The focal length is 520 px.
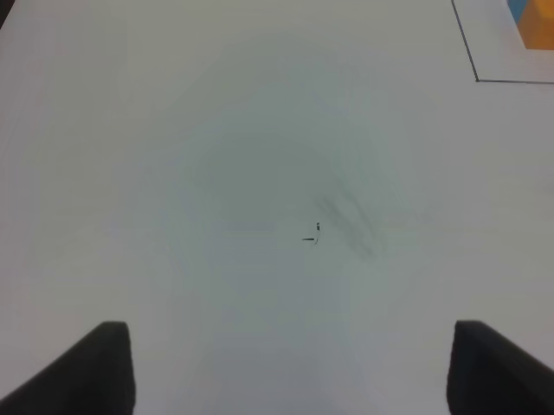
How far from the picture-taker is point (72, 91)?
0.483 m

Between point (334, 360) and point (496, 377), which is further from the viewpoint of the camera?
point (334, 360)

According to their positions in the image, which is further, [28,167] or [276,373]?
[28,167]

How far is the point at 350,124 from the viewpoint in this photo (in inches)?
18.46

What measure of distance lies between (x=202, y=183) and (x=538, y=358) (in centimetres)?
27.5

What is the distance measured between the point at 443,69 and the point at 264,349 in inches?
12.73

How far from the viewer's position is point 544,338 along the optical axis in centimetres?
36.4

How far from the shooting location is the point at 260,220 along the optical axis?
0.411 meters

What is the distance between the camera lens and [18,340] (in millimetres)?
354

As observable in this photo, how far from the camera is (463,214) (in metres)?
0.418

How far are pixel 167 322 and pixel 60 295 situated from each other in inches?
3.14

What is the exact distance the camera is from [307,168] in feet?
1.445

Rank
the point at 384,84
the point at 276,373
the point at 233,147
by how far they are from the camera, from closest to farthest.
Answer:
the point at 276,373 < the point at 233,147 < the point at 384,84

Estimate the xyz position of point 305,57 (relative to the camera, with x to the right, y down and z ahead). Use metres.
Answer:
(0.029, -0.144, 0.515)

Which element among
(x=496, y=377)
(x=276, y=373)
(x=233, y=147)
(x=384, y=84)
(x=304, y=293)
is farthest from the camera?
(x=384, y=84)

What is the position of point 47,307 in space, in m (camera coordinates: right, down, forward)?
(-0.158, 0.071, 0.368)

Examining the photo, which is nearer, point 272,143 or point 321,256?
point 321,256

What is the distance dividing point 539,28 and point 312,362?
0.405m

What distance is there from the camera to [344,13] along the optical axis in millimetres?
554

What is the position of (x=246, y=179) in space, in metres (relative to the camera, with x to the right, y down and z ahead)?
(-0.024, -0.021, 0.432)

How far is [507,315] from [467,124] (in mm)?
178

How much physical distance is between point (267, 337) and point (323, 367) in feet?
0.136

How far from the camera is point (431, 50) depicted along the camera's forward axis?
0.525 meters
